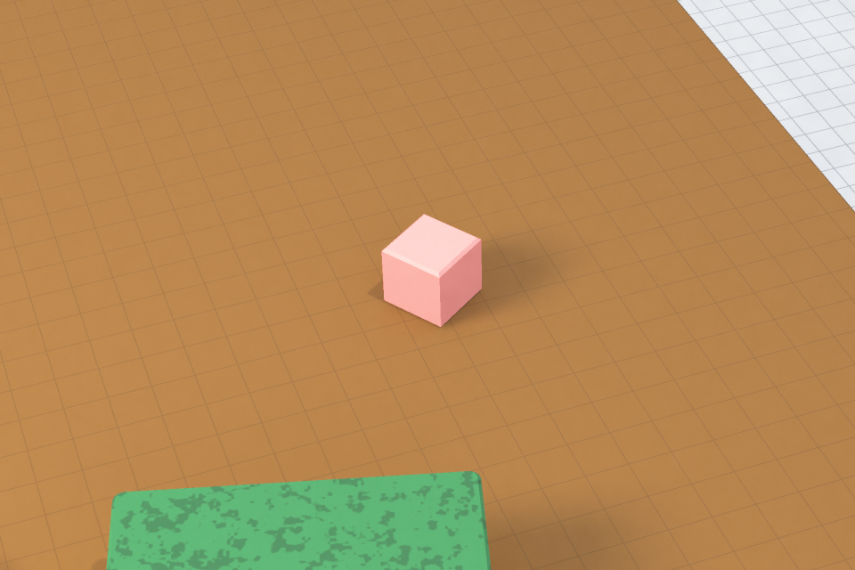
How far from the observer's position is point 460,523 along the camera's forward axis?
54.0 centimetres

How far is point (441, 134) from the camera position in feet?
2.41

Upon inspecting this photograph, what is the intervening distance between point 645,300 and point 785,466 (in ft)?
0.28

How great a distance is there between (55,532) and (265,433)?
0.07 m

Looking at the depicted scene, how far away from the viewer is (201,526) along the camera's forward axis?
21.32 inches

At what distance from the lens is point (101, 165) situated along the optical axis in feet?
2.38

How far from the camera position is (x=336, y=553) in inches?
20.98

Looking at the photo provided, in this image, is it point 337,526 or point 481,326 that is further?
point 481,326

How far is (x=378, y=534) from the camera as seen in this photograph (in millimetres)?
538

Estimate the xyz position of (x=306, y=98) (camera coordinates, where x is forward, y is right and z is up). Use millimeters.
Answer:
(754, -47, 73)

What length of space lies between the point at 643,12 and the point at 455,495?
311 mm

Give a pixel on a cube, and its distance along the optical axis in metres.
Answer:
(432, 270), 0.638 metres

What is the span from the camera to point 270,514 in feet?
1.79

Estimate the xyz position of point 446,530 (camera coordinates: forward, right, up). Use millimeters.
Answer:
(538, 5, -68)

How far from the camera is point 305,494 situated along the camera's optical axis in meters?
0.55

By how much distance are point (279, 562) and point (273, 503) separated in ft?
0.07

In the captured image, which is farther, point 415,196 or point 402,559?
point 415,196

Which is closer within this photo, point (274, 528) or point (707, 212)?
point (274, 528)
